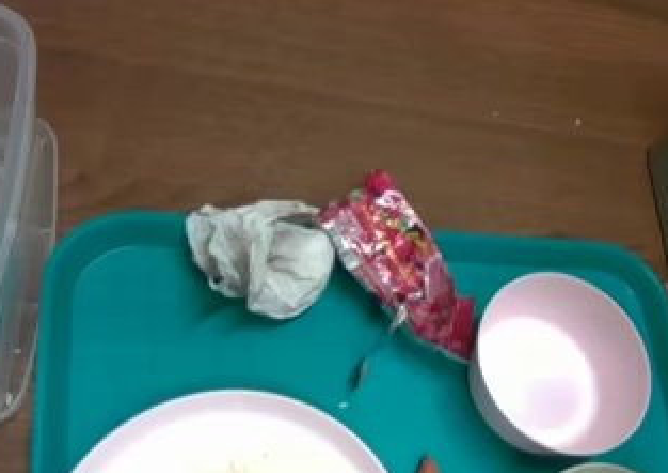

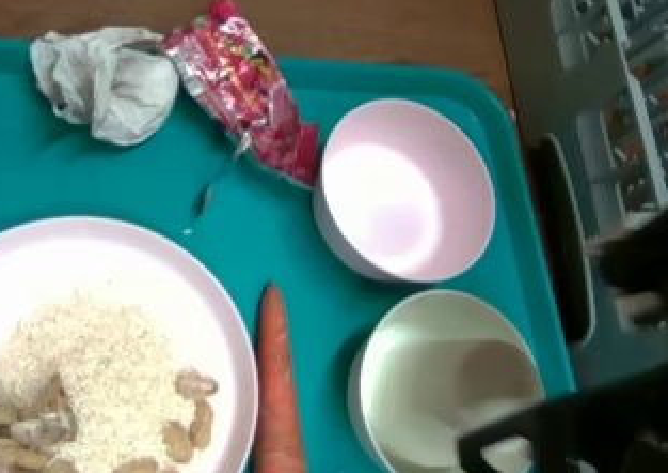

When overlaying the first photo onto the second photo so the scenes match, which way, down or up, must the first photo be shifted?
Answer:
Up
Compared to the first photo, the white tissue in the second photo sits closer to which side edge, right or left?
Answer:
Left
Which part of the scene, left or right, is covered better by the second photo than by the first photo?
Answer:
Right
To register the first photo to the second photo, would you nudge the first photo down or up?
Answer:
Up
